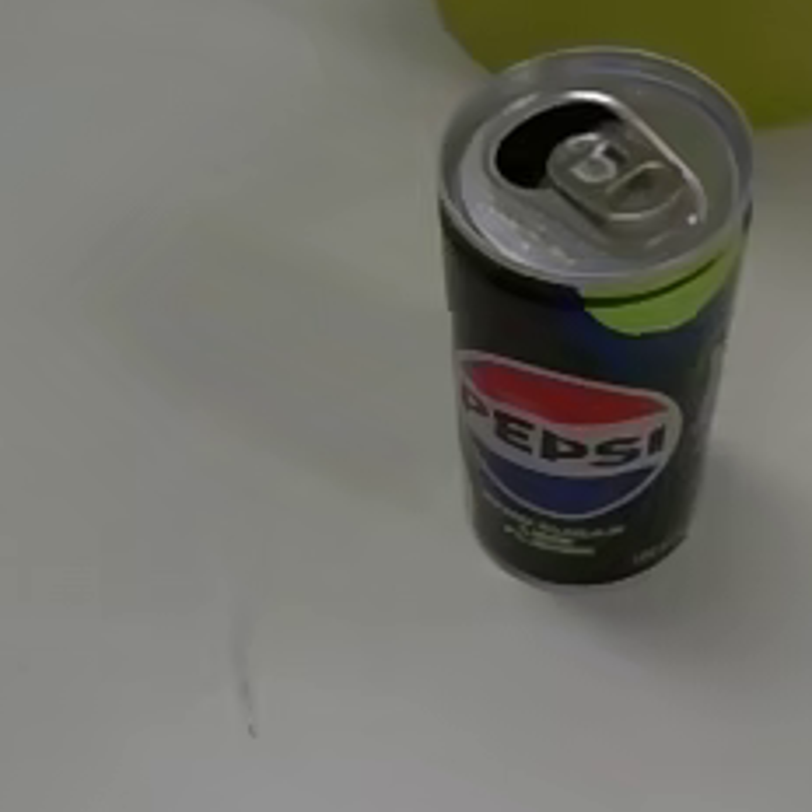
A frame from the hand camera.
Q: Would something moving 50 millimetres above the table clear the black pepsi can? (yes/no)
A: no
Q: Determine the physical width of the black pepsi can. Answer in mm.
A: approximately 47 millimetres
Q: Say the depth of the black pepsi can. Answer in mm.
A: approximately 219 millimetres
